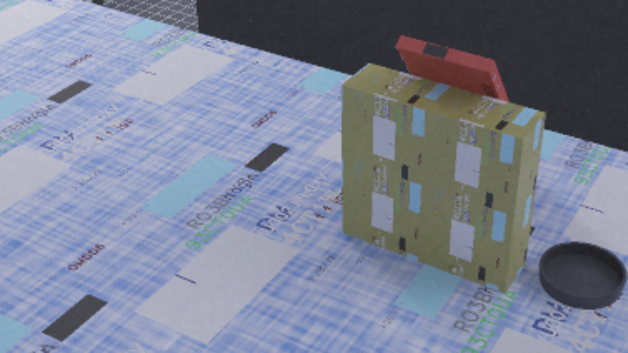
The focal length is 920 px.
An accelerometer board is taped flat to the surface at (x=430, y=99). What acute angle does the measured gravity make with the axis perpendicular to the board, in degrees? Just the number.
0
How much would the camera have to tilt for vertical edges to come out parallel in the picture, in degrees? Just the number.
35
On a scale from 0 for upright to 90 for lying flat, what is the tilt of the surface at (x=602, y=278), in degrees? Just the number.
90
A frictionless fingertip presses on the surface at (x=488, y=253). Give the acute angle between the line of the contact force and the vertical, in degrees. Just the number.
90
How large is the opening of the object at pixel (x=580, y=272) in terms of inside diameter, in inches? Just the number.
2
